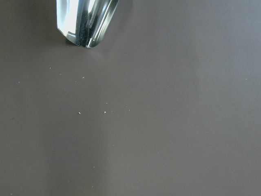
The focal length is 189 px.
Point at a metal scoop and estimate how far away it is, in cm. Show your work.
Position in the image: (86, 21)
Endpoints: (56, 23), (109, 23)
Apparent size = 109 - 56 = 53 px
Real size ≈ 7.5 cm
Depth = focal length * real size / apparent size = 189 * 7.5 / 53 = 26.7 cm
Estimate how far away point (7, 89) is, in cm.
29.8
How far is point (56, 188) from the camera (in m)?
0.299
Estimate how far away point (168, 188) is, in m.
0.295
